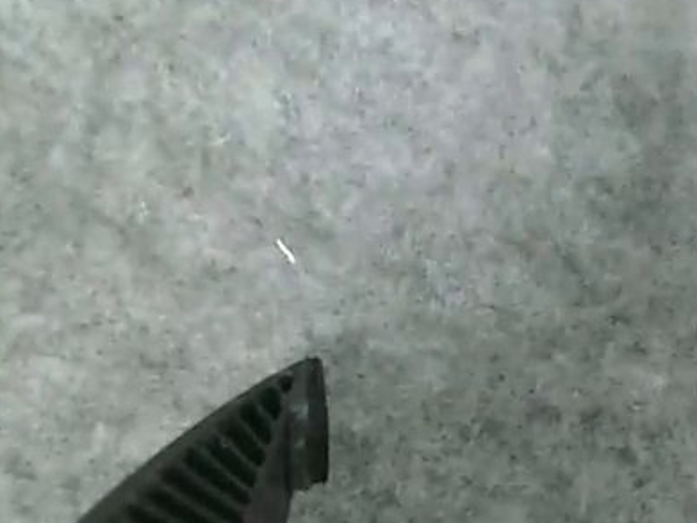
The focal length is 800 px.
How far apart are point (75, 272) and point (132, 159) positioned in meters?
0.020

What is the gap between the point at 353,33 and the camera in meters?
0.137

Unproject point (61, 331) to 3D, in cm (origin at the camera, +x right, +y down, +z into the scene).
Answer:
(-4.4, 1.1, 12.8)

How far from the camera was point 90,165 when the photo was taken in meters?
0.129

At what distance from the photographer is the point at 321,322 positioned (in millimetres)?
135

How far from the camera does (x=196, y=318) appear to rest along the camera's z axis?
0.431 feet

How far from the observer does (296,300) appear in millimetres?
134

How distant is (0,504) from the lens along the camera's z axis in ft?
0.412

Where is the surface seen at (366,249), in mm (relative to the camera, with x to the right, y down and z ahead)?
(3, -2, 136)

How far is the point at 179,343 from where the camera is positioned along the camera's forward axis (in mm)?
131

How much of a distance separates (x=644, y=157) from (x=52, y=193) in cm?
10.2

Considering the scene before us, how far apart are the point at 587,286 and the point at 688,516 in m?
0.046

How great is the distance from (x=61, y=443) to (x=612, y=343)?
94 mm

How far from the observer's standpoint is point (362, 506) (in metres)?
0.135

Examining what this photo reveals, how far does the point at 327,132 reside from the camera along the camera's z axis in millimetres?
136

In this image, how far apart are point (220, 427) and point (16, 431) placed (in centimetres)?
4.0

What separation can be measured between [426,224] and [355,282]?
16 mm

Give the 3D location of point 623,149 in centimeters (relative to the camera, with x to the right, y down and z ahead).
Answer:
(5.0, -2.1, 14.4)
